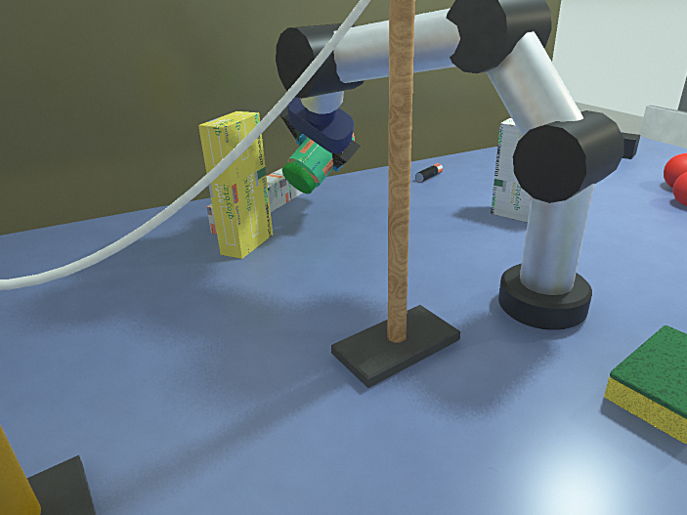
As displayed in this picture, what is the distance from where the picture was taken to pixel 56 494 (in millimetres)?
383

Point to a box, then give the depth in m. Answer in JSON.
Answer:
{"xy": [237, 184], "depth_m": 0.688}

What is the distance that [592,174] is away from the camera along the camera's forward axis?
0.470 metres

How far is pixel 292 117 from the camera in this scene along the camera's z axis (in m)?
0.721

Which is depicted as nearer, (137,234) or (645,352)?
(137,234)

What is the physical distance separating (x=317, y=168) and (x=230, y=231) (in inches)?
6.92

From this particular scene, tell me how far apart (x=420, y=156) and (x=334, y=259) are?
75.1 centimetres

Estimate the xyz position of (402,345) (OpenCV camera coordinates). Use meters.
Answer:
(0.061, 0.091, 0.519)

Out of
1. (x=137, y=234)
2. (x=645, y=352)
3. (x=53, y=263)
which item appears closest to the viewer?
(x=137, y=234)

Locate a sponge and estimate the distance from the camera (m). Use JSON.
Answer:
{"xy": [674, 382], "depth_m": 0.432}

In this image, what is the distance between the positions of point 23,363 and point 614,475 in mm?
574

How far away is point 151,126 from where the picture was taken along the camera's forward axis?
3.493 feet

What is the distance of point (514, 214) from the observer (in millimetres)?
811

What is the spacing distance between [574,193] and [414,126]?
90.3 centimetres

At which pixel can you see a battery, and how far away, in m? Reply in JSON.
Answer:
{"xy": [429, 172], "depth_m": 0.983}

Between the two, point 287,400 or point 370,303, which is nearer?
point 287,400

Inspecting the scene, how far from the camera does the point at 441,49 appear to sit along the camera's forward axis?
521 mm

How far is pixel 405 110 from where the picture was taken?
410 millimetres

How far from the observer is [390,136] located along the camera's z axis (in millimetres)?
425

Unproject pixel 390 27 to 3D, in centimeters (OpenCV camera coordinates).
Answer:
(3.6, -17.8, 38.6)
